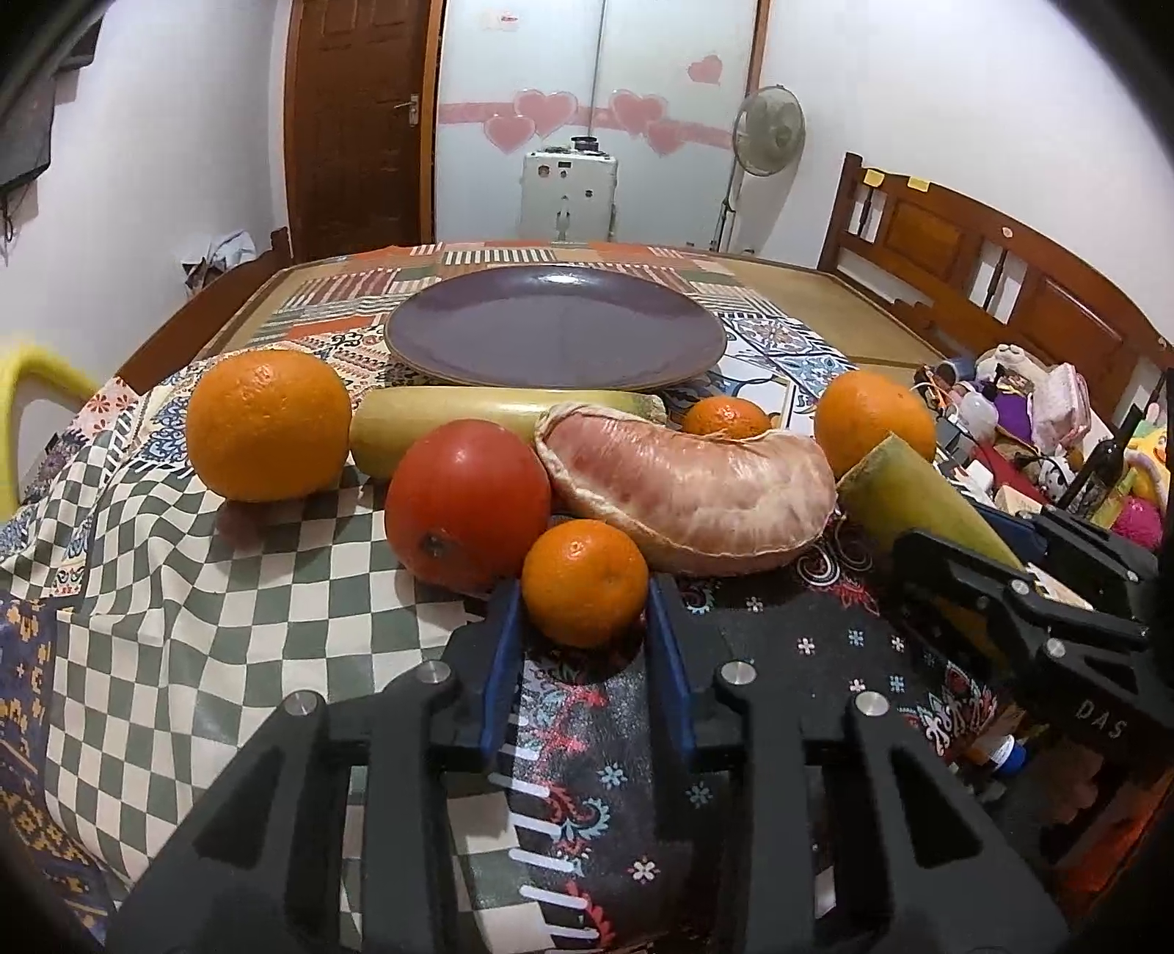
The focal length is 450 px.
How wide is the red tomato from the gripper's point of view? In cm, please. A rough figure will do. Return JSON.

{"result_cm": 4}

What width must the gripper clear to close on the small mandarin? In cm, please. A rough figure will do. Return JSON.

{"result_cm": 3}

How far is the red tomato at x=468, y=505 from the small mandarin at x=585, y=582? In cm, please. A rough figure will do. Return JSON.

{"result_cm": 3}

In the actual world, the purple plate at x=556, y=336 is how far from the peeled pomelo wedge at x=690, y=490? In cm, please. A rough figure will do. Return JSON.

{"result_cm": 16}

